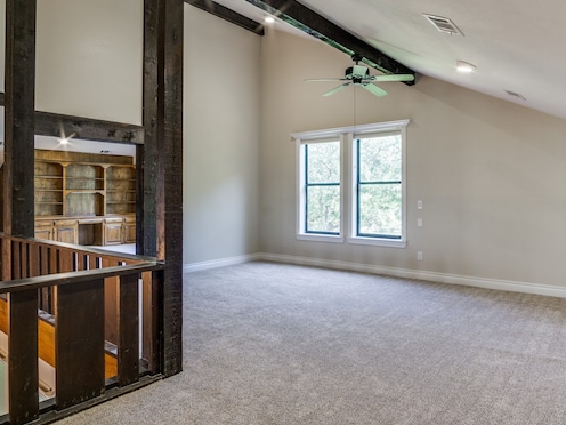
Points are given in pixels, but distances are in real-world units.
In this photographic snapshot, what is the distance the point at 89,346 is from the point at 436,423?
2202 mm

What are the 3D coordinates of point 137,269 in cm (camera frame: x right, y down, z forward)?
(-101, 39, 292)

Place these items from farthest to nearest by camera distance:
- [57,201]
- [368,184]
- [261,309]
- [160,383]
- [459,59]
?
1. [57,201]
2. [368,184]
3. [261,309]
4. [459,59]
5. [160,383]

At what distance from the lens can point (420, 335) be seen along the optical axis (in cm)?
391

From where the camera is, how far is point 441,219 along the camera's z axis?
6250mm

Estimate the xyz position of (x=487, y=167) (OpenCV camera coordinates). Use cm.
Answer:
(291, -64, 579)

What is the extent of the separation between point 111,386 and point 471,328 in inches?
130

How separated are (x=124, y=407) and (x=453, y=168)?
530 centimetres

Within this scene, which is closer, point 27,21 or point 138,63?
point 27,21

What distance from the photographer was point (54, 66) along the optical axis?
5445 mm

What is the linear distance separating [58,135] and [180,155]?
3222mm

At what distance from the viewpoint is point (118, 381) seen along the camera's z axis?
2857 millimetres

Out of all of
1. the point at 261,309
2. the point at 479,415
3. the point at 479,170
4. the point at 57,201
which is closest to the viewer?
the point at 479,415

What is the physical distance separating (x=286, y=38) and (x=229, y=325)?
5817 mm

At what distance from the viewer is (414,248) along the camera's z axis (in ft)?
21.4

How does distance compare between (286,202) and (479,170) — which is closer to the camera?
(479,170)

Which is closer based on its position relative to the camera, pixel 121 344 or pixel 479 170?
pixel 121 344

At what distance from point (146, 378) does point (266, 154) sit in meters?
5.89

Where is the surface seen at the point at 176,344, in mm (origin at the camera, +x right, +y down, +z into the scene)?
(-793, 981, 3132)

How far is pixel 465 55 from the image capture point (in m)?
3.55

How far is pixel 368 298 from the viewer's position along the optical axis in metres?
5.27

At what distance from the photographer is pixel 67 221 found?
965cm

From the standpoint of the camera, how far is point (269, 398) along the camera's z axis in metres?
2.74
